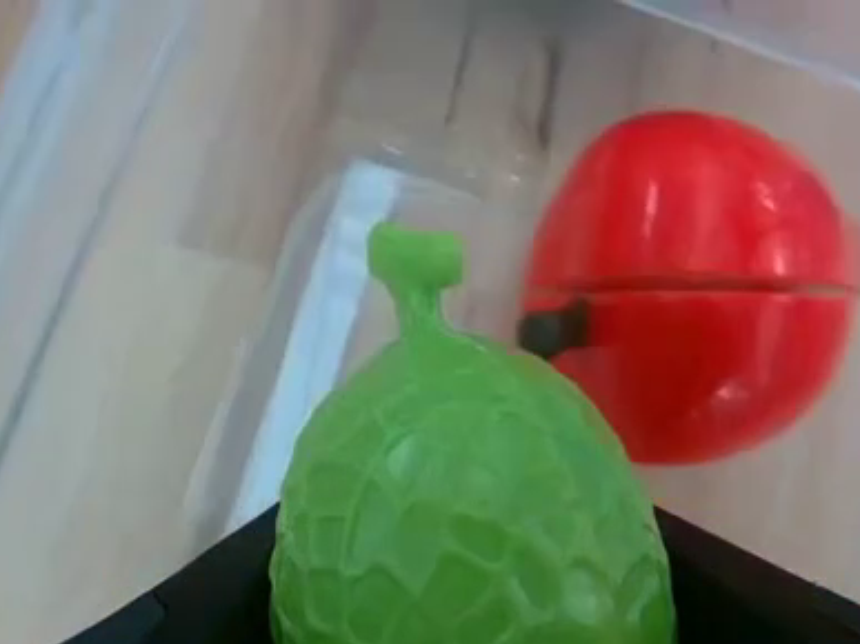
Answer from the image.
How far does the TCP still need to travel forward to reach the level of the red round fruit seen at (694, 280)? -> 1.1 cm
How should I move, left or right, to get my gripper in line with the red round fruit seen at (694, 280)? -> Right
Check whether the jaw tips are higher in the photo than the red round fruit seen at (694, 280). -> No
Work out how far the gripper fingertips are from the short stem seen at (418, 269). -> 4.0 cm
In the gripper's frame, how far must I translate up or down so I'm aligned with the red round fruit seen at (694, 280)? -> Up by 3.6 cm
